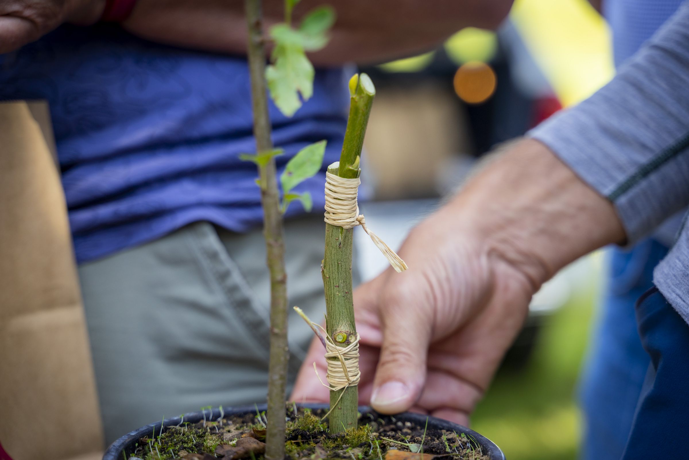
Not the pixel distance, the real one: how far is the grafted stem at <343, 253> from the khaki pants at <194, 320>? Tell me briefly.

approx 16.6 centimeters

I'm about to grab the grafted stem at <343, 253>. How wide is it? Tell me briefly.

roughly 1.4 centimeters

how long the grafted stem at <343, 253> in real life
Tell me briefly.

19.4 centimeters, roughly.

